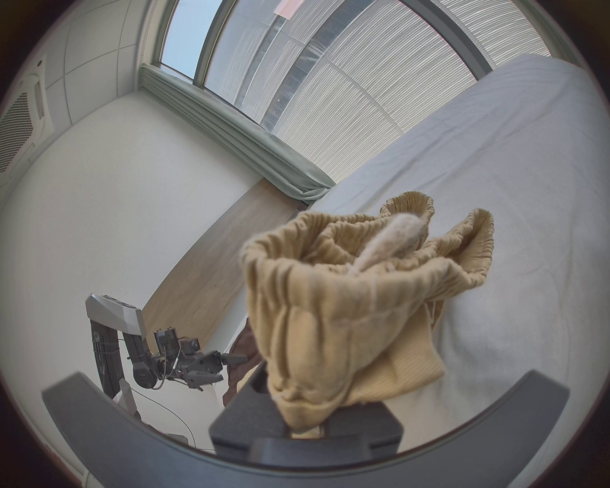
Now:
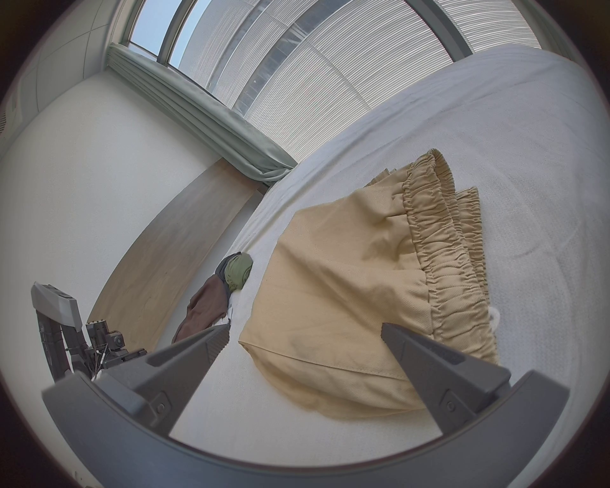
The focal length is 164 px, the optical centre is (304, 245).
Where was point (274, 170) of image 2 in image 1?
[314, 190]
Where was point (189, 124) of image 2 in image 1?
[230, 145]
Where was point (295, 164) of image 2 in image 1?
[334, 184]
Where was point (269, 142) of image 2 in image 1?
[308, 163]
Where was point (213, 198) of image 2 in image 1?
[257, 216]
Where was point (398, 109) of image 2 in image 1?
[436, 138]
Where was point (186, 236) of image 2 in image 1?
[234, 251]
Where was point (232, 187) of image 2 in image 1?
[274, 205]
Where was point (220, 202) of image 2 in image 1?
[265, 219]
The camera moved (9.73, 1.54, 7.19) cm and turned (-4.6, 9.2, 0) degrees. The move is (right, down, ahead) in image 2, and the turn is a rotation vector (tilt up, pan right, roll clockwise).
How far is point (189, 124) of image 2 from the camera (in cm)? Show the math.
Same point in image 1: (230, 145)
Lens distortion: too large to triangulate
Depth by eye ≈ 91.3 cm
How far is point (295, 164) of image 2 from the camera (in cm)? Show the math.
Same point in image 1: (334, 184)
Lens distortion: small
Without the rotation = (334, 184) rotated by (4.6, -9.2, 0) degrees = (308, 170)
Shift in x = 308 − 295 = 13 px
Pixels from centre = 308 − 304 = 4 px
Depth = (focal length × move right − pixels from centre × move ahead) / shift = (164 × 9.73 − 4 × 7.19) / 13 = (1595.72 − 28.76) / 13 = 1566.96 / 13 = 120.5 cm
